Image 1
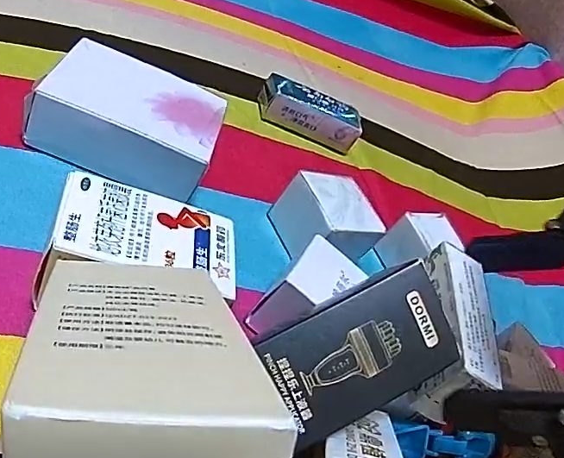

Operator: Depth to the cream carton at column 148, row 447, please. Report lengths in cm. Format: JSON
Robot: {"answer_cm": 7.6}
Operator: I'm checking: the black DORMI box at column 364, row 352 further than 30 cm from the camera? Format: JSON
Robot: {"answer": false}
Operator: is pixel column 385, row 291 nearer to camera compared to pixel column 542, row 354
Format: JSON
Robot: {"answer": true}
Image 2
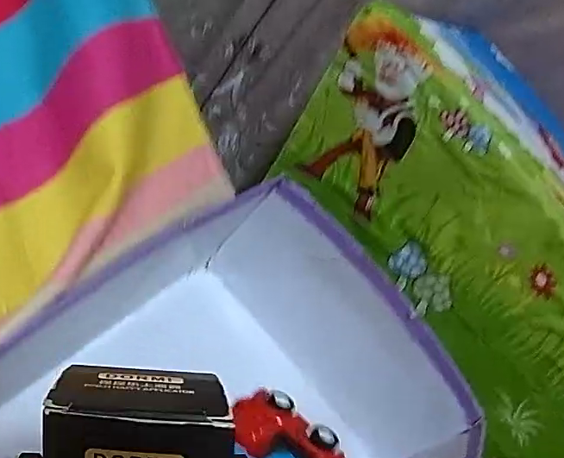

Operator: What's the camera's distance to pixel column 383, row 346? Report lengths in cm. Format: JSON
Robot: {"answer_cm": 39.3}
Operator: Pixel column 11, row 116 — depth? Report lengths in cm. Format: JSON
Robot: {"answer_cm": 24.4}
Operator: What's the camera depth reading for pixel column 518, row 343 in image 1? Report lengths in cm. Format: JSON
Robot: {"answer_cm": 27.9}
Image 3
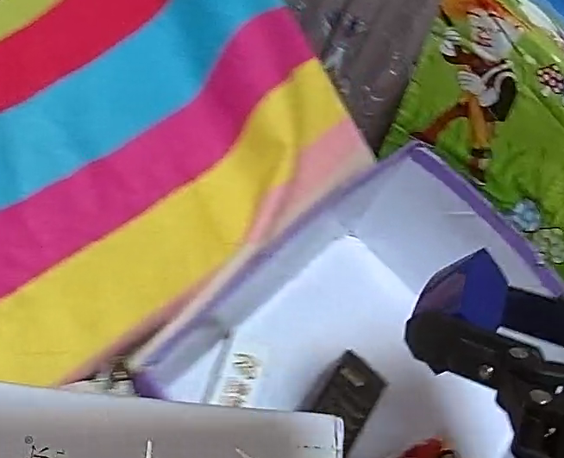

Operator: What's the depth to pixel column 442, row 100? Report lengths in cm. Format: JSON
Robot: {"answer_cm": 64.6}
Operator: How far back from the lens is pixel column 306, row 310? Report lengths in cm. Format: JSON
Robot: {"answer_cm": 40.0}
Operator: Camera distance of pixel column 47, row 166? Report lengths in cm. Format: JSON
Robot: {"answer_cm": 25.2}
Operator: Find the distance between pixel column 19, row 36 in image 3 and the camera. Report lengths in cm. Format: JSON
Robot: {"answer_cm": 30.7}
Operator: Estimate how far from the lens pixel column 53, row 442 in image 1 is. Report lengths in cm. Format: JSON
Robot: {"answer_cm": 7.2}
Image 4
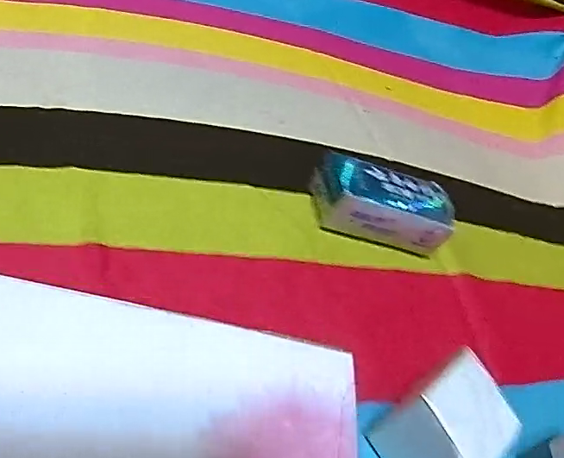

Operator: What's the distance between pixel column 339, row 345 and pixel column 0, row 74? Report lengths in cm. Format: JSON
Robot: {"answer_cm": 21.0}
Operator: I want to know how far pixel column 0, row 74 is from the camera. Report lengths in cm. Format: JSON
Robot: {"answer_cm": 23.8}
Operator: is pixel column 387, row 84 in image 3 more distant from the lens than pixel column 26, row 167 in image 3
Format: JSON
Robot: {"answer": true}
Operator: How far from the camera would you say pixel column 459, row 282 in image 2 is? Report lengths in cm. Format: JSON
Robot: {"answer_cm": 60.7}
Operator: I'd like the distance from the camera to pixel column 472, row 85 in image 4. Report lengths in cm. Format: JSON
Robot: {"answer_cm": 50.4}
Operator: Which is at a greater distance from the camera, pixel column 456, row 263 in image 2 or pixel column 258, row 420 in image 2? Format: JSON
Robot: {"answer": "pixel column 456, row 263 in image 2"}
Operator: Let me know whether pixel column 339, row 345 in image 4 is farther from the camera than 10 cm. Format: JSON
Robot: {"answer": true}
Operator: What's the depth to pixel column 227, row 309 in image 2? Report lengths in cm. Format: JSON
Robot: {"answer_cm": 42.0}
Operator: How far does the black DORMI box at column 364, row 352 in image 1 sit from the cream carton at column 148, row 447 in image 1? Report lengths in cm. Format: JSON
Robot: {"answer_cm": 10.4}
